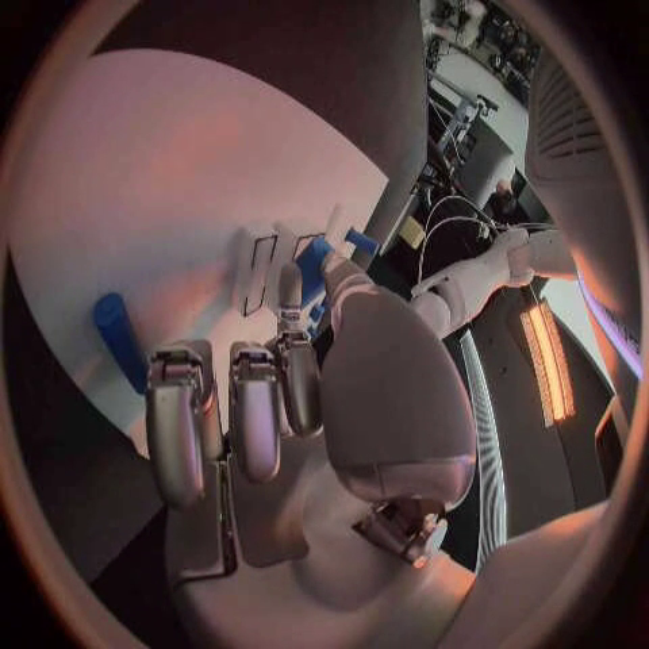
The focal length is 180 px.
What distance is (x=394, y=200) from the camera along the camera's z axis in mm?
393

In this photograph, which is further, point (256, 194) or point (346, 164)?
point (346, 164)

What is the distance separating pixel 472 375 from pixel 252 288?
11.022 feet

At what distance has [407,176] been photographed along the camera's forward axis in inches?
14.65

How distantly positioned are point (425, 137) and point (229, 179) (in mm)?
468

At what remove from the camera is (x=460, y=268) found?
1.069ft

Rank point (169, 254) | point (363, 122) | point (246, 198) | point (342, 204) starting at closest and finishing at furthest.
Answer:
point (169, 254), point (246, 198), point (363, 122), point (342, 204)

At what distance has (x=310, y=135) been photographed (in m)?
0.093

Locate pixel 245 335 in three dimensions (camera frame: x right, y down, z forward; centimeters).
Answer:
(-7.6, 1.0, 17.7)

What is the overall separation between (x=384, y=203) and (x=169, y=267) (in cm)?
39.0

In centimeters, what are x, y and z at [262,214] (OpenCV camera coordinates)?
(-3.6, -5.6, 10.5)

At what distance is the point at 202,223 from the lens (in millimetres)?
73

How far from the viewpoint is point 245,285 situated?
115 mm

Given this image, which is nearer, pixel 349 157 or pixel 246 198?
pixel 246 198

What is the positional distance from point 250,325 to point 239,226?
9.4cm

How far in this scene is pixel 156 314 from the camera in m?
0.074

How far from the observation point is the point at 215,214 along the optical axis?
0.252 feet

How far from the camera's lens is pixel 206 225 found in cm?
7.6

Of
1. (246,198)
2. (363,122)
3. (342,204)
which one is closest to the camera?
(246,198)

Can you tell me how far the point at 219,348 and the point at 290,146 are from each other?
137 mm

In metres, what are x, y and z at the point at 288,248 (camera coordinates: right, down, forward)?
(-0.022, -0.043, 0.124)

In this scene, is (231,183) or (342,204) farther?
(342,204)

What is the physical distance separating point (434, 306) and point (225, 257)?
35.9 cm
